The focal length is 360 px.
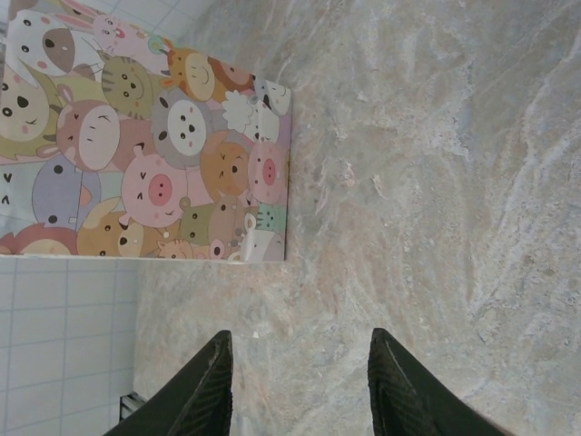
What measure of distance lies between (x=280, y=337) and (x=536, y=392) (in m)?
0.255

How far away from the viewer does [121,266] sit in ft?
2.631

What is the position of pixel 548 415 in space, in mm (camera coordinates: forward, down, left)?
(221, 124, -160)

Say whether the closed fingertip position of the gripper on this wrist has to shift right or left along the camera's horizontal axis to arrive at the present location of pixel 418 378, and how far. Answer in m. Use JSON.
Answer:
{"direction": "right", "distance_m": 0.021}

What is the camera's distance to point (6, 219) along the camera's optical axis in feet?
0.765

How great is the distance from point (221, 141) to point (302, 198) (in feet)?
0.364

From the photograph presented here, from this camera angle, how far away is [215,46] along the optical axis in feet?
1.934

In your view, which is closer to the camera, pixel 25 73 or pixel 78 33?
pixel 25 73

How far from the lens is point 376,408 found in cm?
8.7

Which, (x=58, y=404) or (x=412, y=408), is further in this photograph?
(x=58, y=404)

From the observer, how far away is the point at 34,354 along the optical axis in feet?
2.212

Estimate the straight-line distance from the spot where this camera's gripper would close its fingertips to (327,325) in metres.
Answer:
0.278

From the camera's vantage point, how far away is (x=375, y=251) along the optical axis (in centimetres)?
32.6

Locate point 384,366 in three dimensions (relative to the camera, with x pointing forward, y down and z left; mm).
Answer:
(79, 33, -20)

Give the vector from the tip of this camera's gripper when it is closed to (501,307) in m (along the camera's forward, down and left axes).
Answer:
(0.151, 0.027, -0.143)

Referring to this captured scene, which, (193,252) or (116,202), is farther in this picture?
(193,252)

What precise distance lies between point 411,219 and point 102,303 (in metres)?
0.718

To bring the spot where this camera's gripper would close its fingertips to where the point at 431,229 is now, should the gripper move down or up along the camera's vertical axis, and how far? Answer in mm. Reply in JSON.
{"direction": "up", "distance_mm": 26}

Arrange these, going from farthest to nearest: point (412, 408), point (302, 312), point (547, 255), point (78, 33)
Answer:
point (302, 312) > point (78, 33) > point (547, 255) > point (412, 408)

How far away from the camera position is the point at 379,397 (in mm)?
84

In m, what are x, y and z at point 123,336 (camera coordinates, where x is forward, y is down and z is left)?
(0.787, 0.263, 0.380)

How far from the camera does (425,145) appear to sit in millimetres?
298

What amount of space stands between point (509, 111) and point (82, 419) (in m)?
0.889

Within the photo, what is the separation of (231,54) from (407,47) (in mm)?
318

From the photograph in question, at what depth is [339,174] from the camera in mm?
366

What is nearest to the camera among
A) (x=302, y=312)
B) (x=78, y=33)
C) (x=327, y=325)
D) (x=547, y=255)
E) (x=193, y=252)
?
(x=547, y=255)

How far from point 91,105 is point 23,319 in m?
0.610
